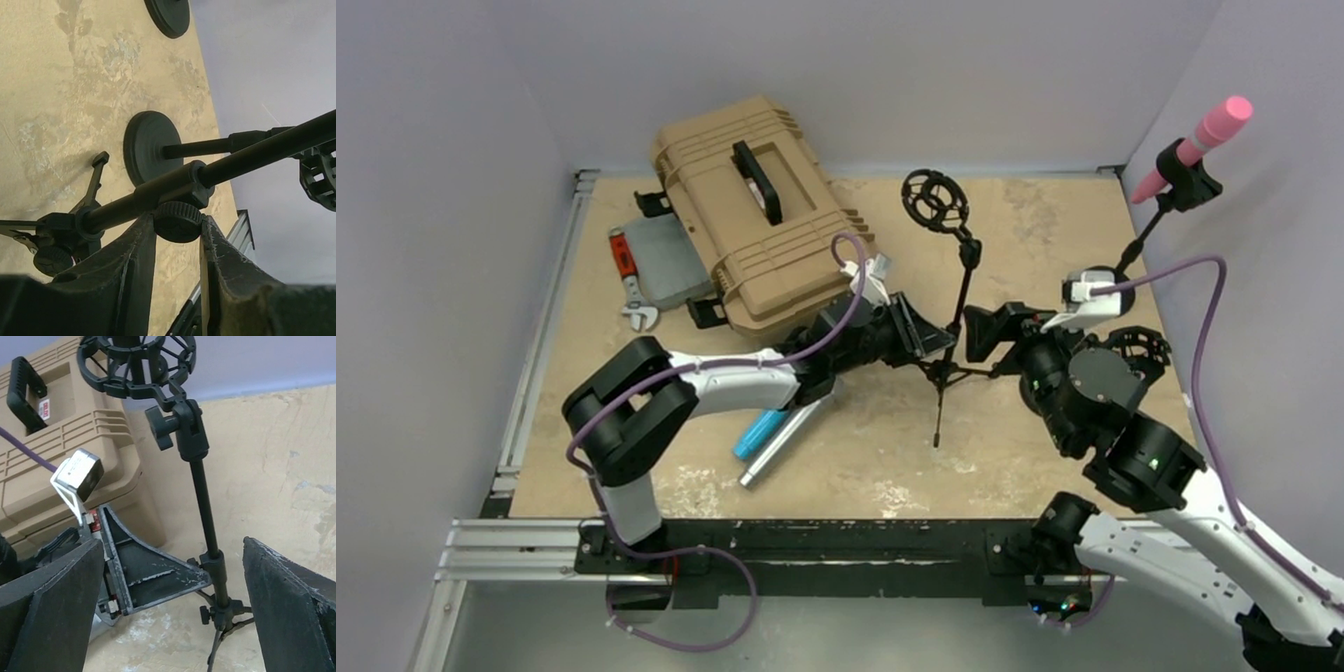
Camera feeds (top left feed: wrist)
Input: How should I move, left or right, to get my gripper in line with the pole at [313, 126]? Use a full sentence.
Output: From the hand's current position, the pole at [313, 126] is to the right.
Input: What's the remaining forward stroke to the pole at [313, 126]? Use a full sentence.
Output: Only counting the approach direction, the pole at [313, 126] is forward of the fingertip plane by 0.6 cm.
